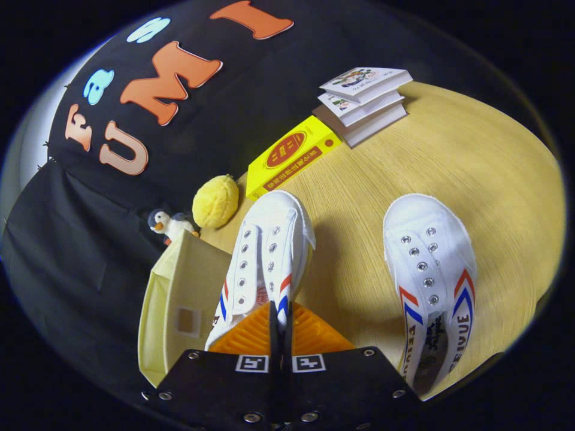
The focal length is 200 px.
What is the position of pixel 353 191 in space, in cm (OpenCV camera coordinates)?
(10.7, -4.6, 30.4)

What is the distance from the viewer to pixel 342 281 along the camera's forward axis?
22.4 cm

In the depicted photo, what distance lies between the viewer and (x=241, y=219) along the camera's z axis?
0.51 meters

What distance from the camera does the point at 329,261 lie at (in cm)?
25.7

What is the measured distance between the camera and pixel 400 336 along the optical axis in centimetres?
13.5

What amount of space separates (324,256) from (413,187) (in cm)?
16.8

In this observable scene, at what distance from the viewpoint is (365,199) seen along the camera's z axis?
0.28m

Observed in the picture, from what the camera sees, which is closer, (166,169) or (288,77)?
(288,77)

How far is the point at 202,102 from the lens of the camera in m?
0.56

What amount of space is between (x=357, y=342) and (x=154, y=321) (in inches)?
13.13

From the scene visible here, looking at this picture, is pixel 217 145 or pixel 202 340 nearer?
pixel 202 340

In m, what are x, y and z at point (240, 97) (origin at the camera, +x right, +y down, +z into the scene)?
(-0.160, -0.480, 0.561)

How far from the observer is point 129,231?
0.94 meters

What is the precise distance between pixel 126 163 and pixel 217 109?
57.7cm

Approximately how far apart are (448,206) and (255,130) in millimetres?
685

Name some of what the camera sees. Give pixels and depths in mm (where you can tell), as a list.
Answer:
- wooden table (477, 162)
- yellow book (291, 157): 435 mm
- small penguin toy (169, 224): 656 mm
- yellow plush ball (215, 202): 506 mm
- pale yellow storage box (178, 287): 170 mm
- white shoe (267, 251)

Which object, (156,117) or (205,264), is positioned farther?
(156,117)

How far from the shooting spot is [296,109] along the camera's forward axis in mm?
609
